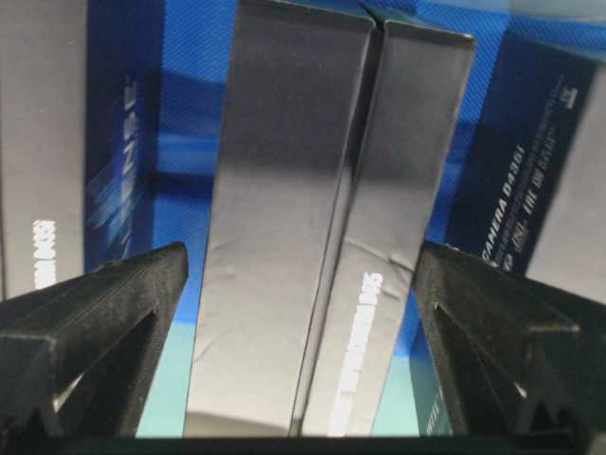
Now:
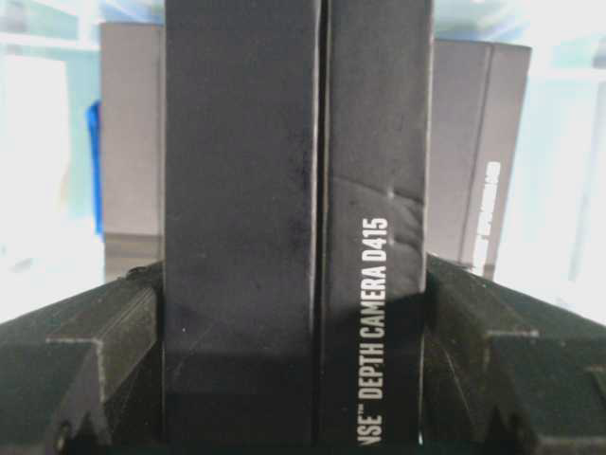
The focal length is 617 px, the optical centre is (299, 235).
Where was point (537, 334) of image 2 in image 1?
on the gripper
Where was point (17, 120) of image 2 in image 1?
out of view
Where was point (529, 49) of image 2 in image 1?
out of view
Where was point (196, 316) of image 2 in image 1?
moved
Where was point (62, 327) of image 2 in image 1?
on the gripper
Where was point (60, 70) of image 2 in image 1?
out of view
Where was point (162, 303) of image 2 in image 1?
on the gripper
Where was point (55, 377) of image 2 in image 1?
on the gripper
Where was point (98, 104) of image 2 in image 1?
out of view
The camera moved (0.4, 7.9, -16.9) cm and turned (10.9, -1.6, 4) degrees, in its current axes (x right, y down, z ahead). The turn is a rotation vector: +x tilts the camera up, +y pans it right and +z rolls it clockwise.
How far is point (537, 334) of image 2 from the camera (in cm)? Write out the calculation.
Same point in image 1: it moves with the camera, so can't triangulate
Depth by eye ≈ 9.2 cm
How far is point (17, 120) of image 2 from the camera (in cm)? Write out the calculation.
Same point in image 1: out of view, so can't triangulate
Depth by eye ≈ 31.1 cm
